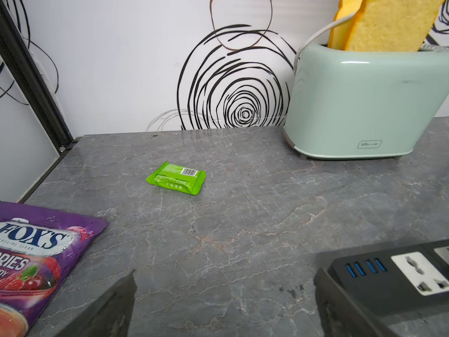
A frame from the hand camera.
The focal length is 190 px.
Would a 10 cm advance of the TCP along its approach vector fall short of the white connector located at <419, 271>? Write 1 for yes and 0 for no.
0
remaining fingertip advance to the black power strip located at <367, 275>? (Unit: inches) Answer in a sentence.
The remaining forward travel before the fingers are even with the black power strip located at <367, 275> is 2.2 in.
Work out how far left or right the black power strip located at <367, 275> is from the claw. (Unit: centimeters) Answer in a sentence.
Taken left-right from the claw, the black power strip located at <367, 275> is located 13.2 cm to the right.
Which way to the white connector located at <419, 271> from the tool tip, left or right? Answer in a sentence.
The lateral correction needed for the white connector located at <419, 271> is to the right.
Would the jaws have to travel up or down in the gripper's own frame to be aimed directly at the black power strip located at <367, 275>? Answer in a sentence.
To aim directly at the black power strip located at <367, 275>, the end effector must shift, in its own frame, down.
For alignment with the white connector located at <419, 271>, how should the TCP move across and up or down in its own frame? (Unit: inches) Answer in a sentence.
The sideways and vertical offset from the gripper's axis to the white connector located at <419, 271> is 7.2 in to the right and 2.7 in down.
